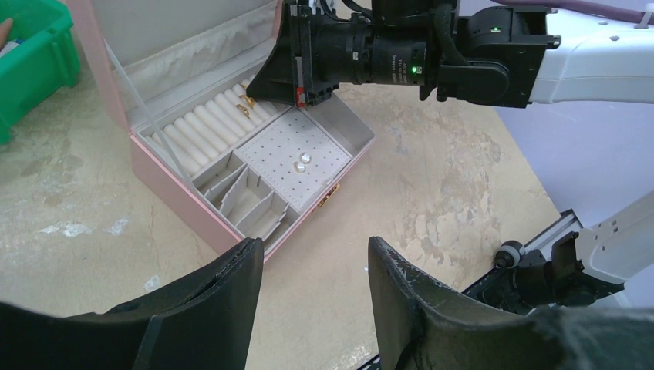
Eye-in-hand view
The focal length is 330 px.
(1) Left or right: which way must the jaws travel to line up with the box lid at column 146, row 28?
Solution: Left
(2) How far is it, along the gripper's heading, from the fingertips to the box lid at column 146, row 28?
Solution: 0.193m
